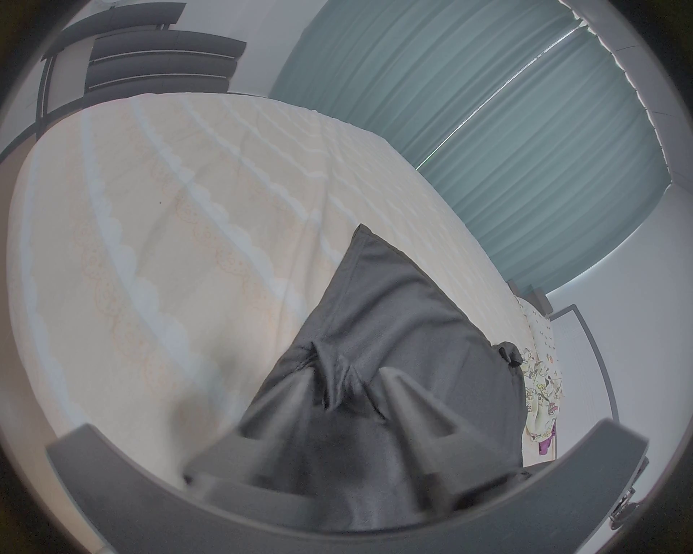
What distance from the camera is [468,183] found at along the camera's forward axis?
119.1 cm

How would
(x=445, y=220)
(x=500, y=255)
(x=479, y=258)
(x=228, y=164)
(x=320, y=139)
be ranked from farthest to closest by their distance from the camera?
1. (x=500, y=255)
2. (x=479, y=258)
3. (x=445, y=220)
4. (x=320, y=139)
5. (x=228, y=164)

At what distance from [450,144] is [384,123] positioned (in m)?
0.54

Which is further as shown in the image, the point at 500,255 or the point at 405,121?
the point at 500,255

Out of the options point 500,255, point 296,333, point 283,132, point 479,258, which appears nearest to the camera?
point 296,333

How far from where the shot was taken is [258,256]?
0.437ft

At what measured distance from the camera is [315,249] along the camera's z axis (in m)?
0.17

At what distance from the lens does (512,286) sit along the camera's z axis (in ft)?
4.59

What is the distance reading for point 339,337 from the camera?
0.13m

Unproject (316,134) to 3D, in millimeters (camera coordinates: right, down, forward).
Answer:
(-64, -322, 357)

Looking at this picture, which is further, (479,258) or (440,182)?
(440,182)

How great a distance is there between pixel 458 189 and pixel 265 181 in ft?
5.12

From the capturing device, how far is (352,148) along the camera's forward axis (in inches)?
17.93

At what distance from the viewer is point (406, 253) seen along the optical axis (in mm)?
284

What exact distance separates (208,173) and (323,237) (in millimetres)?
133

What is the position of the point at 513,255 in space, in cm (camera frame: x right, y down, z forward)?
(147.9, -19.3, 130.6)

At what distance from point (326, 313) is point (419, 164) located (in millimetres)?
1593

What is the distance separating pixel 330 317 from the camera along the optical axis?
138 millimetres

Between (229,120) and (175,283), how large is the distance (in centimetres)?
28.3

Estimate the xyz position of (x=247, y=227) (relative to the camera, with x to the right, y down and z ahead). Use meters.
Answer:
(-0.079, -0.041, 0.140)

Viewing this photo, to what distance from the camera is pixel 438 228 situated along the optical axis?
511 mm

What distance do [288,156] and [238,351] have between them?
26.2 cm

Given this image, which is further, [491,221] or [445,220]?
[491,221]
